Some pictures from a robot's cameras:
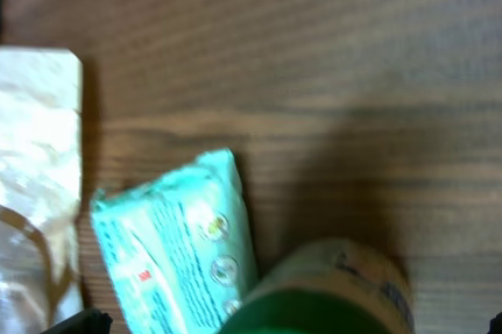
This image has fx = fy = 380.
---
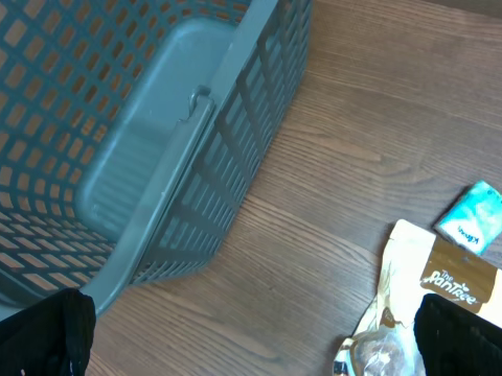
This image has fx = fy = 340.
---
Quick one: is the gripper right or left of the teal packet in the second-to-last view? Right
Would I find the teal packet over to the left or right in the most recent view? Right
